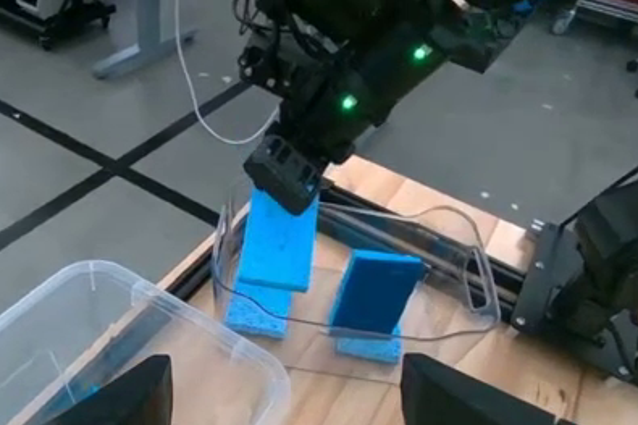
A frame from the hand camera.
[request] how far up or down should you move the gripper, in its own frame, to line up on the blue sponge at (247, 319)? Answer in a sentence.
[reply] The gripper should go 152 mm down.
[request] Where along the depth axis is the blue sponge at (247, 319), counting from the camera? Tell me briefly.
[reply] 528 mm from the camera.
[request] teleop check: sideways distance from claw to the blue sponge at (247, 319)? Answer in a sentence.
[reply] That's 7 mm to the left.
